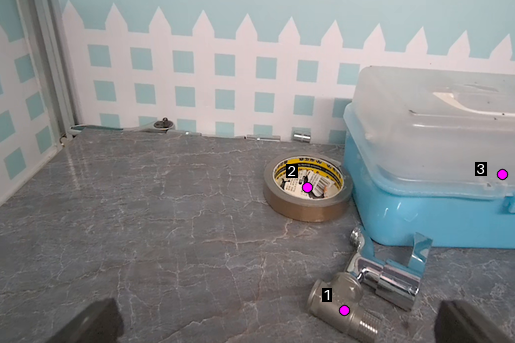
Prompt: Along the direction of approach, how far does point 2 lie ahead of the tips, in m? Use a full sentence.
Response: The gripper's remaining advance to be level with point 2 is 0.243m.

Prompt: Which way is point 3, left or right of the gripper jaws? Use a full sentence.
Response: Point 3 lies to the gripper's right.

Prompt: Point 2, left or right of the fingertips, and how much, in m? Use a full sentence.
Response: I need to move sideways to line up with point 2, and the move is 0.040m right.

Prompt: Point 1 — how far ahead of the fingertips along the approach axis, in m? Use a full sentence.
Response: To be level with point 1, the gripper must still advance 0.097m.

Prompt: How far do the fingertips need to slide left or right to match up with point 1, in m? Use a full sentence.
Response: I need to move sideways to line up with point 1, and the move is 0.052m right.

